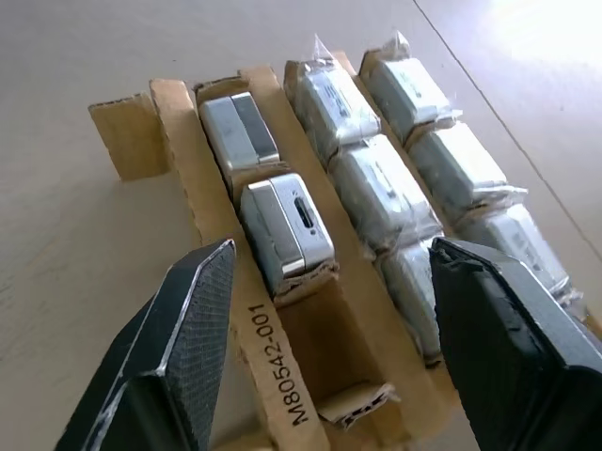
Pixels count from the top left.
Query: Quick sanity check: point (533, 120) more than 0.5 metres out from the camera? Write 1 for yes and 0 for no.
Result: 0
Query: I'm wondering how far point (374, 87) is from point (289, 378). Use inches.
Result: approx 6.0 inches
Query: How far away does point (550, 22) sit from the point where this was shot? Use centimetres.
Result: Approximately 31.8 centimetres.
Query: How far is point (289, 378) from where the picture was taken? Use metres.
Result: Point (289, 378) sits about 0.130 metres away.
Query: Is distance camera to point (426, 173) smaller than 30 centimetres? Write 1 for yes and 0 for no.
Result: 1
